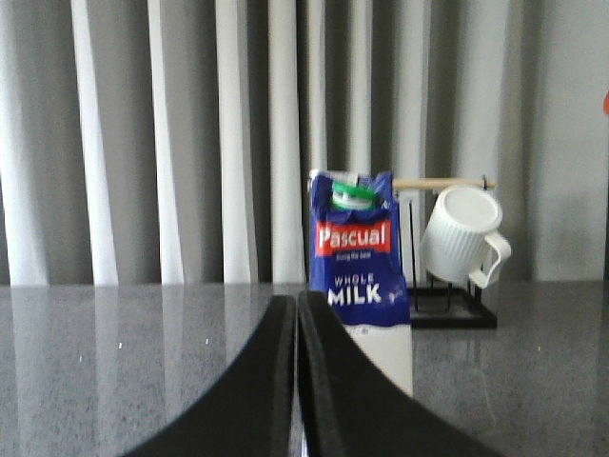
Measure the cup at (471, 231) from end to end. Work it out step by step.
Actual size ~ 11.7 cm
Opposite edges: (452, 281), (486, 193)
Apparent size = sqrt((486 - 452)**2 + (281 - 193)**2) = 94 px
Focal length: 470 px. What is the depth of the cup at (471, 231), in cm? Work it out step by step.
Depth = focal length * actual size / apparent size = 470 * 11.7 / 94 = 58.5 cm
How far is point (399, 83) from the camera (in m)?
0.744
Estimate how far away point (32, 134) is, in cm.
77.7
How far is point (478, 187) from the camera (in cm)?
61.2
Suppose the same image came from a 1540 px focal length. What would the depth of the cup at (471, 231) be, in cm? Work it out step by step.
Depth = focal length * actual size / apparent size = 1540 * 11.7 / 94 = 191.7 cm
